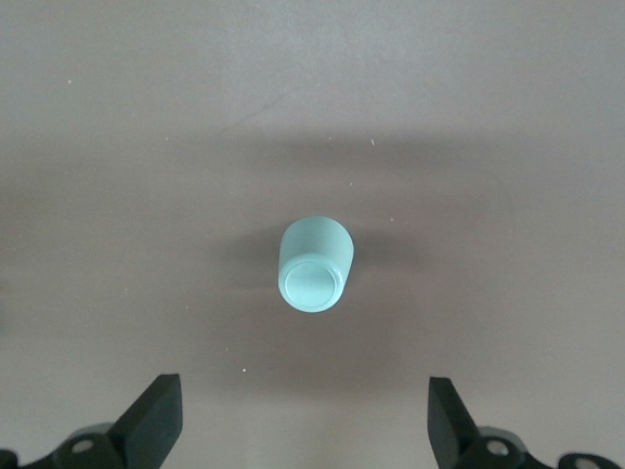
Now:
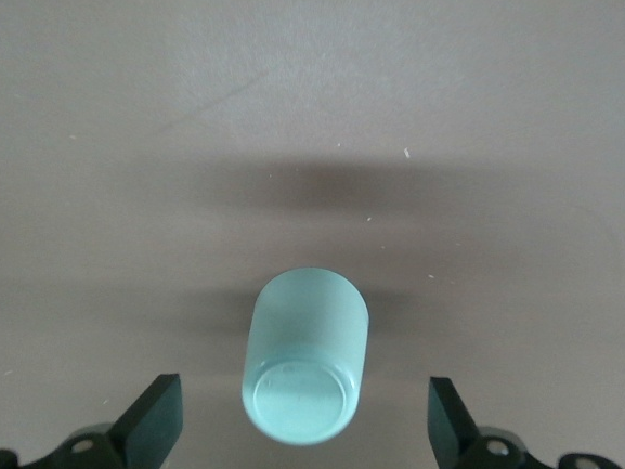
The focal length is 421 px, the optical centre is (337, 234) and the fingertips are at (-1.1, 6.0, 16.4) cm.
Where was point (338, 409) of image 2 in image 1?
[332, 291]
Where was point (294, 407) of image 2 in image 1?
[307, 290]
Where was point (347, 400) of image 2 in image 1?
[337, 286]
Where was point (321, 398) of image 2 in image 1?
[323, 284]
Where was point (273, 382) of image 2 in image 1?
[296, 275]
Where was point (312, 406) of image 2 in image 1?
[317, 290]
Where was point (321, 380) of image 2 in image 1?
[323, 274]
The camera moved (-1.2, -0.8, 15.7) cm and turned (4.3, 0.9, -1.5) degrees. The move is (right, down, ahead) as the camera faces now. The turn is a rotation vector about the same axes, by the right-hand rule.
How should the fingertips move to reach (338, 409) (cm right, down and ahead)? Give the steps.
In image 1: (332, 291)
Lens distortion: small
Corrected for the turn = (332, 291) rotated by (-4.3, -0.9, 1.5) degrees = (323, 323)
Disparity in y = 323 − 409 = -86 px
Pixels from centre = 323 − 234 = 89 px
Depth = (focal length × move down − pixels from centre × move ahead) / disparity = (421 × (-0.8) − 89 × 15.7) / (-86) = (-336.8 − 1397.3) / (-86) = -1734.1 / (-86) = 20.2 cm
Right of the camera = (x − centre x) × depth / focal length = (338 − 337) × 20.2 / 421 = 0.0 cm
Down from the camera = (y − centre y) × depth / focal length = (409 − 234) × 20.2 / 421 = 8.4 cm
From the fingertips = (right, down, depth) − fingertips = (0.0, 8.4, 20.2) − (-1.1, 6.0, 16.4) = (1.1, 2.4, 3.8) cm
Is that point where the fingertips would close? no
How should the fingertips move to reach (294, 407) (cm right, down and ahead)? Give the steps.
In image 1: (307, 290)
Lens distortion: small
Corrected for the turn = (307, 290) rotated by (-4.3, -0.9, 1.5) degrees = (298, 322)
Disparity in y = 322 − 407 = -85 px
Pixels from centre = 322 − 234 = 88 px
Depth = (focal length × move down − pixels from centre × move ahead) / disparity = (421 × (-0.8) − 88 × 15.7) / (-85) = (-336.8 − 1381.6) / (-85) = -1718.4 / (-85) = 20.2 cm
Right of the camera = (x − centre x) × depth / focal length = (294 − 337) × 20.2 / 421 = -2.1 cm
Down from the camera = (y − centre y) × depth / focal length = (407 − 234) × 20.2 / 421 = 8.3 cm
From the fingertips = (right, down, depth) − fingertips = (-2.1, 8.3, 20.2) − (-1.1, 6.0, 16.4) = (-1.0, 2.3, 3.8) cm
Is that point where the fingertips would close? no
